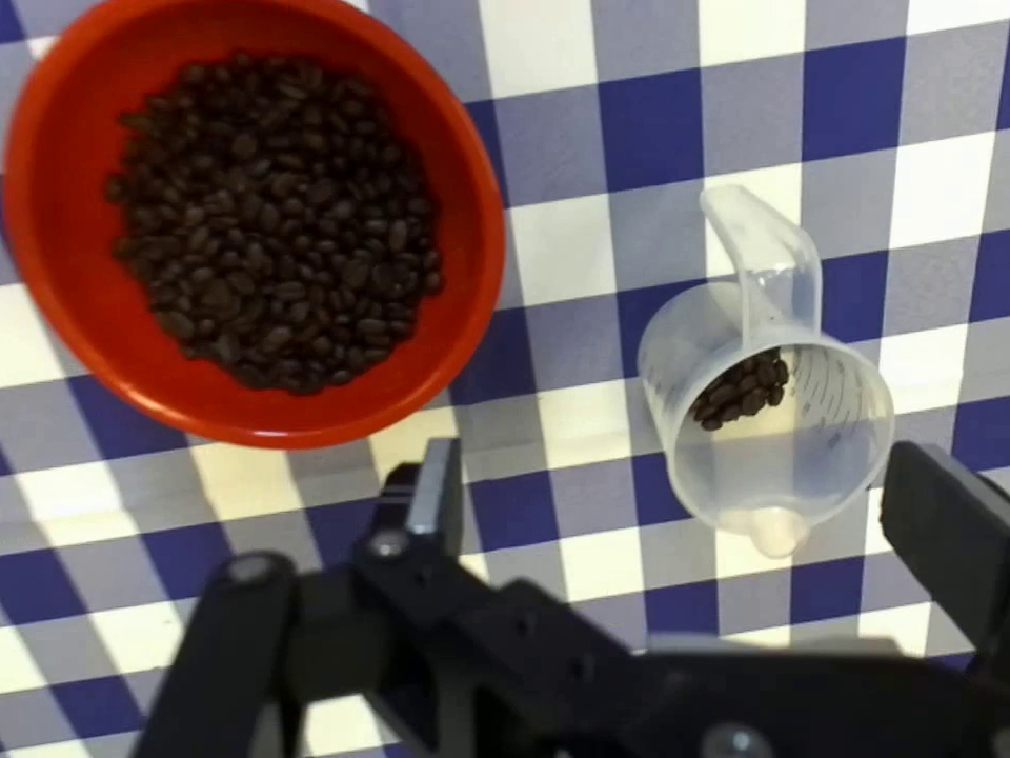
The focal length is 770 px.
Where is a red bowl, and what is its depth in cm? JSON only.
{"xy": [66, 216], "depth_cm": 27.9}
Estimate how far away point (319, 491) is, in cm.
38.4
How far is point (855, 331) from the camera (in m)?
0.366
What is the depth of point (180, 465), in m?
0.372
